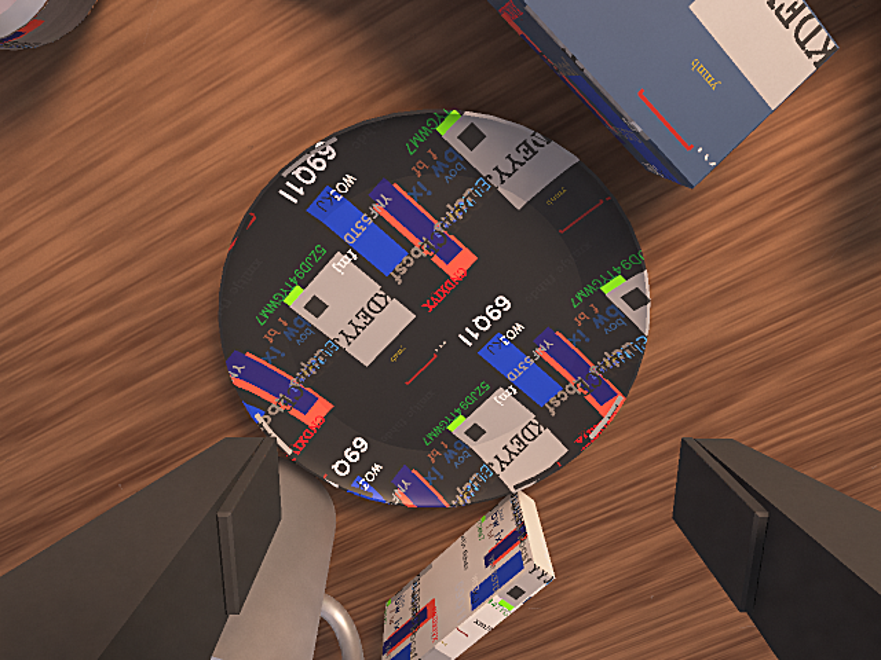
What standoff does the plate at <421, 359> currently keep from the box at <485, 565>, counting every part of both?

0.01 metres

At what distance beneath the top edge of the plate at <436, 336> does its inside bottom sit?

0.01 metres

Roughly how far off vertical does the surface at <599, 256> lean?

67°

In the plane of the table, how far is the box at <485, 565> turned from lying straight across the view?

48°

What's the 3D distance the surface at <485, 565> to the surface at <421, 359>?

0.10 metres

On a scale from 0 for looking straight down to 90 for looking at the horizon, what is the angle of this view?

23°

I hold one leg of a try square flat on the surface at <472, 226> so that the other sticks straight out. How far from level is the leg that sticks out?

90°

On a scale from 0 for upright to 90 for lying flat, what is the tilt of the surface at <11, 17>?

46°

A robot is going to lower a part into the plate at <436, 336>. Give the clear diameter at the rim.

0.17 metres

